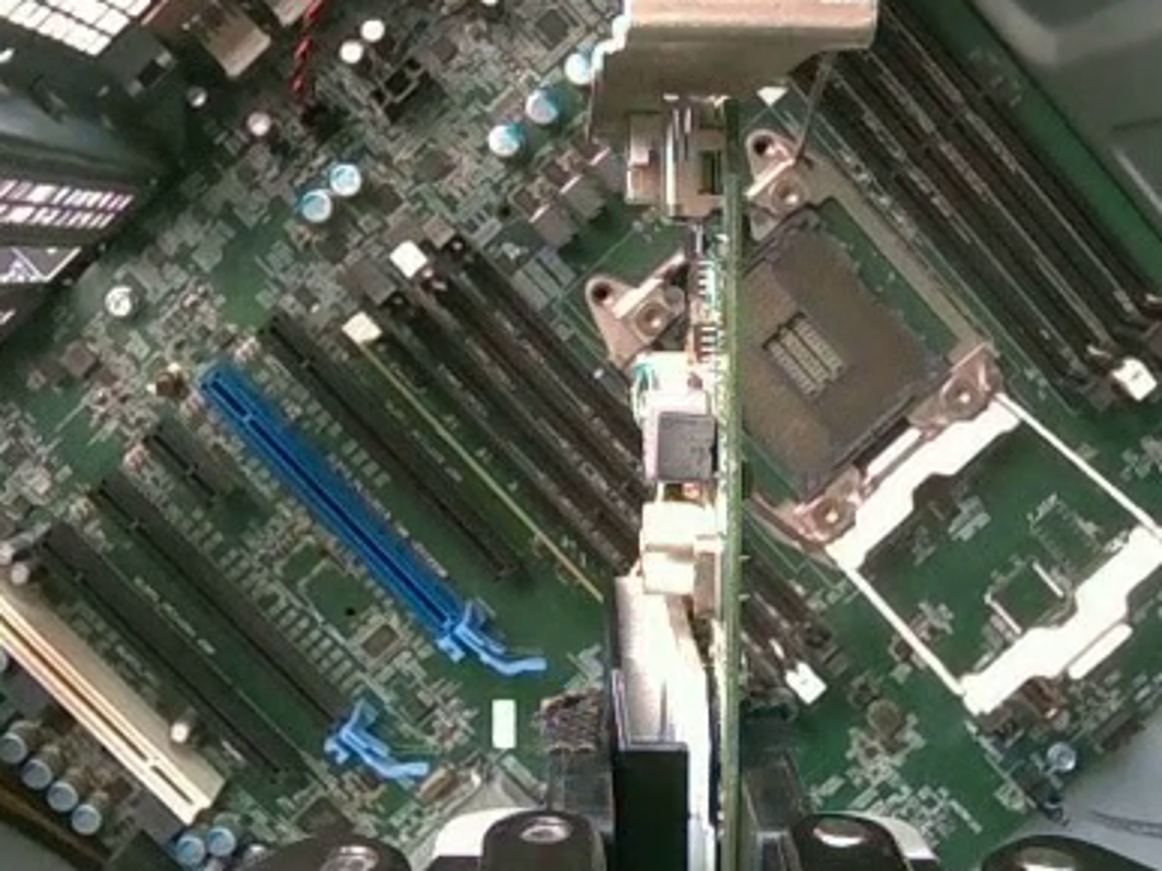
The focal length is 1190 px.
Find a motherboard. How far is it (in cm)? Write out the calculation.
Pixel: (295, 485)
Endpoints: (186, 867), (1002, 51)
Size in pixels = √((1002 - 186)² + (867 - 51)²) = 1154 px
Actual size ≈ 30.5 cm
Distance from the camera = focal length · actual size / size in pixels = 1190 · 30.5 / 1154 = 31.5 cm
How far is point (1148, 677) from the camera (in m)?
0.327
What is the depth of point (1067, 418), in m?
0.316
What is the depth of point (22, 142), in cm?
21.7
